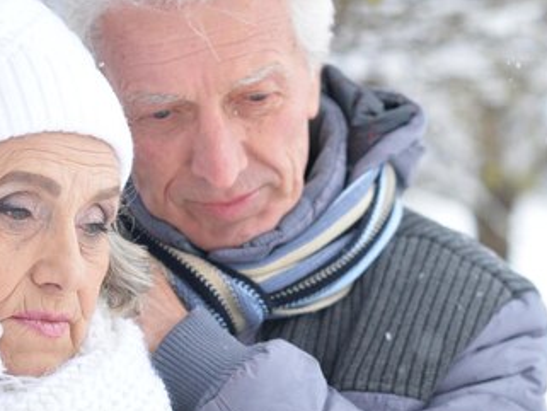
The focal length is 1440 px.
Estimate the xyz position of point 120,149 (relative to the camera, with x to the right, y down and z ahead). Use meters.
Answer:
(-0.21, -0.08, 1.97)

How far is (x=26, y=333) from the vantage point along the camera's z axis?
6.11ft

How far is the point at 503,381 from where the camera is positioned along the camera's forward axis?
2.44 m

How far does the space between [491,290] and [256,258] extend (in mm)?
428

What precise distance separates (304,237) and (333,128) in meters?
0.27

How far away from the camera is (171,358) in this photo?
85.1 inches

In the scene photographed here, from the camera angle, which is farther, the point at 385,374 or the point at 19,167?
the point at 385,374

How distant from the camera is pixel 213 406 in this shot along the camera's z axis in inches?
81.6

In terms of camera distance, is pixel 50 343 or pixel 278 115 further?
pixel 278 115

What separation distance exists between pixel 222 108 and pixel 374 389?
0.54 metres

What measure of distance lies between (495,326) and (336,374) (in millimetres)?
291

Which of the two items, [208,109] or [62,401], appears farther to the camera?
[208,109]

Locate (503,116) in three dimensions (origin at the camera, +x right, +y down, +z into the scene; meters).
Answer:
(1.46, -0.56, 9.07)

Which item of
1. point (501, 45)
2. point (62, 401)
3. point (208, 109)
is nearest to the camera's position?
point (62, 401)

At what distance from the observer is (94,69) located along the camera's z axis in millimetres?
1959

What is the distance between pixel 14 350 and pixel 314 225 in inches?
30.0

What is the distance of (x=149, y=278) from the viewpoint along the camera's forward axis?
2.21 m

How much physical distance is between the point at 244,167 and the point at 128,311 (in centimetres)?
40

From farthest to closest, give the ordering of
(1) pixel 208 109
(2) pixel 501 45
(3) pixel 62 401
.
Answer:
(2) pixel 501 45
(1) pixel 208 109
(3) pixel 62 401

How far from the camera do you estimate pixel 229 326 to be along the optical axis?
2474mm

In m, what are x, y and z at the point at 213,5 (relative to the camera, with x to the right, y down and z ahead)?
(-0.10, -0.33, 2.35)

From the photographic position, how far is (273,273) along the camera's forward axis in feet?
8.10

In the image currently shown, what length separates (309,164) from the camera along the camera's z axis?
8.71 ft
